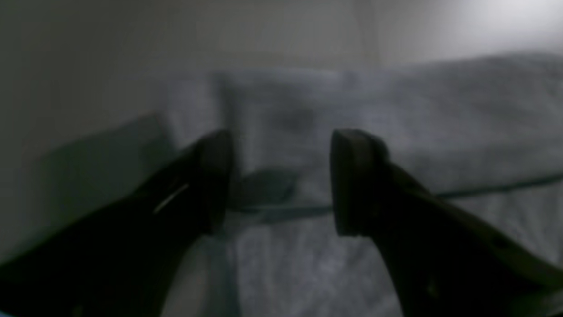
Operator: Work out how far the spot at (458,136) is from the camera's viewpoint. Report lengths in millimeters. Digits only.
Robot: 152
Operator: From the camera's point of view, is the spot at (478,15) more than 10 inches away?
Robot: No.
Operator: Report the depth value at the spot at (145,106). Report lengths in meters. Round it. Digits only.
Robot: 0.13
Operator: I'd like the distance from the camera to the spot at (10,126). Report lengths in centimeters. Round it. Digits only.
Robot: 12
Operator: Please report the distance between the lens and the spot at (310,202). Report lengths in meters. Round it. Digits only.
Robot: 0.13
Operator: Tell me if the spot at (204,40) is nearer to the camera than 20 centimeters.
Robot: Yes.
